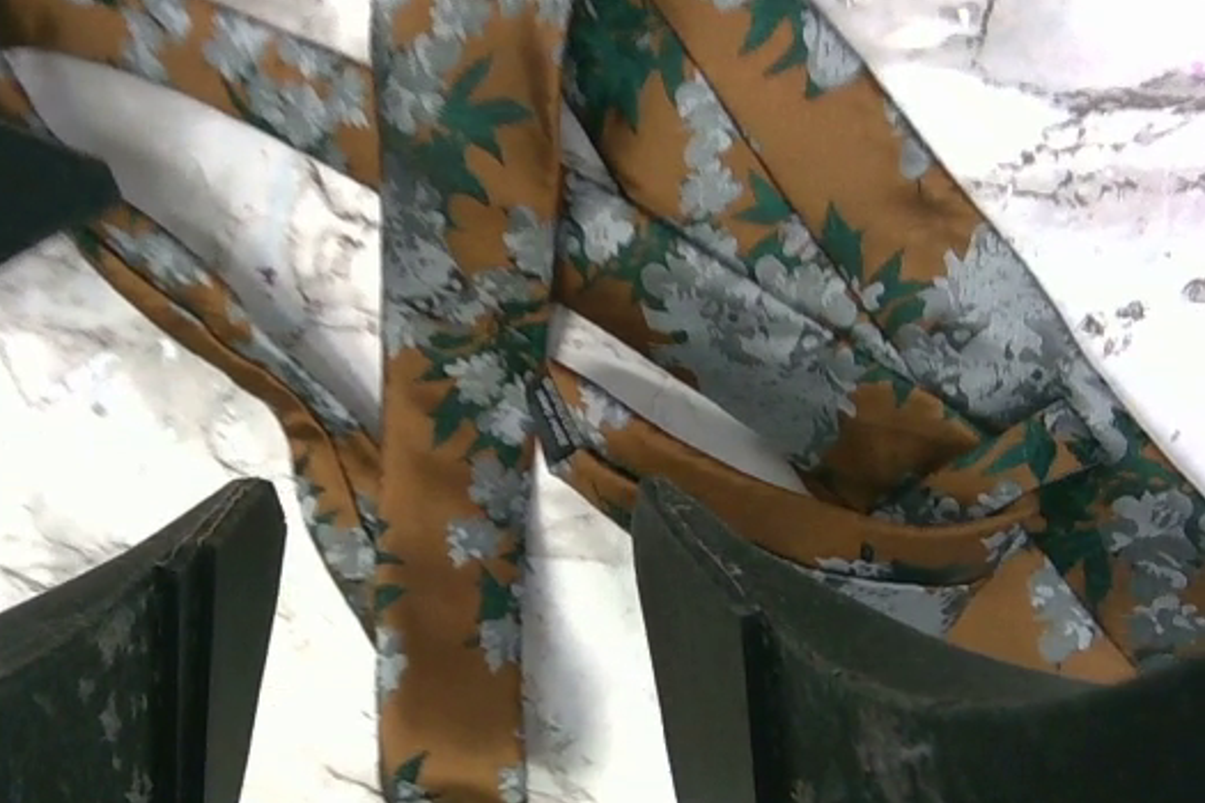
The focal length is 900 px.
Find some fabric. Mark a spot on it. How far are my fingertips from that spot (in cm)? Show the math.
Where the fingertips would meet: at (451, 500), depth ~ 14.9 cm
Fabric: at (609, 122), depth ~ 21.1 cm
Ahead = object depth - fingertip depth = 21.1 - 14.9 = 6.2 cm
Right of the fingertips ~ 3.5 cm
Down from the fingertips ~ -8.1 cm
Total distance = sqrt(ahead**2 + right**2 + down**2) = sqrt(6.2**2 + 3.5**2 + (-8.1)**2) = 10.8 cm
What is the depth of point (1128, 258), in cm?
18.1
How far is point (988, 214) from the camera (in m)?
0.189
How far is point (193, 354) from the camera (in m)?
0.283
